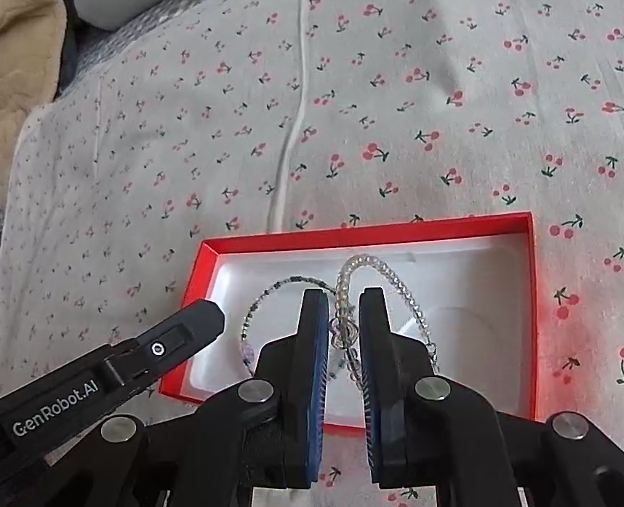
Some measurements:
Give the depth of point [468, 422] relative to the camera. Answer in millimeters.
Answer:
Roughly 71 mm.
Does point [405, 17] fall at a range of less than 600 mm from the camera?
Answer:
Yes.
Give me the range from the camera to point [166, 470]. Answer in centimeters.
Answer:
Roughly 6.9 cm.
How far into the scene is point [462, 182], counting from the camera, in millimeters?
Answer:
Roughly 244 mm.
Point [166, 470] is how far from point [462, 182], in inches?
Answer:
Roughly 8.7 in.
